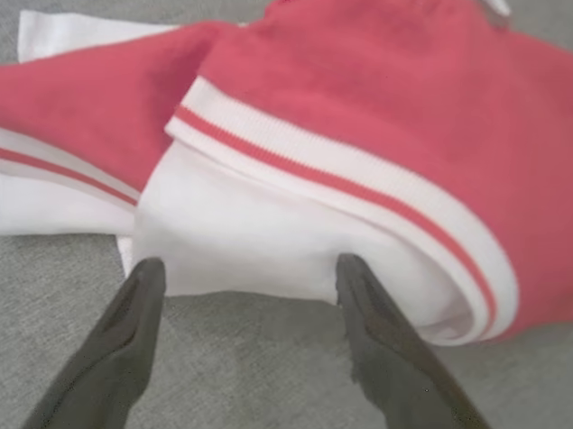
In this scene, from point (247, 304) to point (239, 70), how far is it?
8.0cm

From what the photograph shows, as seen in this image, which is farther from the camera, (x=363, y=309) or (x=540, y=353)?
(x=540, y=353)

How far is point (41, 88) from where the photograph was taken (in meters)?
0.123

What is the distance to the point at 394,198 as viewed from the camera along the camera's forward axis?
110 millimetres

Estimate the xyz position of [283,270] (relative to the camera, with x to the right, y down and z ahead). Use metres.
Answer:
(-0.001, 0.014, 0.111)

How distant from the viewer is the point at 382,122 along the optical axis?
11.6cm

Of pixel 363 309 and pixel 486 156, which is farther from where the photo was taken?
pixel 486 156

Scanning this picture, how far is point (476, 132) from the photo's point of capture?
0.401 ft

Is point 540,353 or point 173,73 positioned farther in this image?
point 540,353

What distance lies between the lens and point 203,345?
0.484 feet

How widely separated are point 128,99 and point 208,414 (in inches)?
4.05

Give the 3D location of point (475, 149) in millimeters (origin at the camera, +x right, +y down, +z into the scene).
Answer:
(49, -17, 120)

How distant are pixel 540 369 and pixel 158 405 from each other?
0.490 ft

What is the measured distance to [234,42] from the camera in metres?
0.119

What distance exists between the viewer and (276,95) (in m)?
0.115

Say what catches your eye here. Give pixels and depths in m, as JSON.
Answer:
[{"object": "garment", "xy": [393, 114], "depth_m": 0.118}]

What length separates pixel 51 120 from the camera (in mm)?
123

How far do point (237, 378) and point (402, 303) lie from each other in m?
0.066
